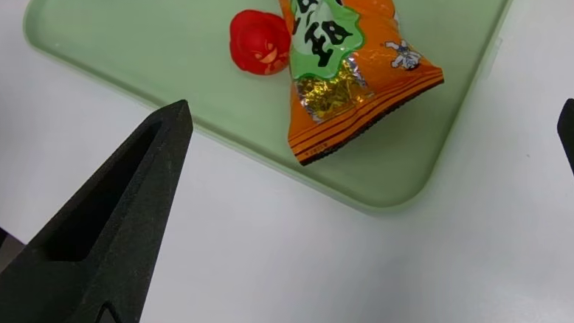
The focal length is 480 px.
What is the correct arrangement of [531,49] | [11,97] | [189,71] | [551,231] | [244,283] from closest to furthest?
[551,231], [531,49], [244,283], [189,71], [11,97]

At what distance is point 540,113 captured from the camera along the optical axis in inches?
11.22

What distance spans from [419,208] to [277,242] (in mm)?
98

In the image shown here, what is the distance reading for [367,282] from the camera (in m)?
0.30

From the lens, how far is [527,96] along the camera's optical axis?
0.29m

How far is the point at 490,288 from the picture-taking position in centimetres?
27.8

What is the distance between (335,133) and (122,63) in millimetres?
205

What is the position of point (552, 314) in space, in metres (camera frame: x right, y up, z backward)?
(0.152, -0.088, -0.264)

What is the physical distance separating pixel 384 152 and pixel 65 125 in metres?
0.27

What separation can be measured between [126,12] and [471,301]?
1.143 ft

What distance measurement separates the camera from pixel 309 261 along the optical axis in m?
0.32

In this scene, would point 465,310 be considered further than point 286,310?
No

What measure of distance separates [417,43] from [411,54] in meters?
0.05

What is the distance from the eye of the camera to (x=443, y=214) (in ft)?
0.97

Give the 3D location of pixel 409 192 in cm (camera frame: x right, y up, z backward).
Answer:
(8.0, -2.0, -30.4)

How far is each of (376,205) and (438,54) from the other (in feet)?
0.36

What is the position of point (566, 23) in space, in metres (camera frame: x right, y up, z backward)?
(0.180, 0.089, -0.288)

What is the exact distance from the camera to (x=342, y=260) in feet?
1.03

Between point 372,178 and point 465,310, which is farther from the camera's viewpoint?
point 372,178

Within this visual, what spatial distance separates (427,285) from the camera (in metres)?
0.29

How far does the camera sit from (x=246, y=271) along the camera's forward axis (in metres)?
0.34

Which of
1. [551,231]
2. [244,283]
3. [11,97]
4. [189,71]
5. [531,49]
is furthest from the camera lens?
[11,97]
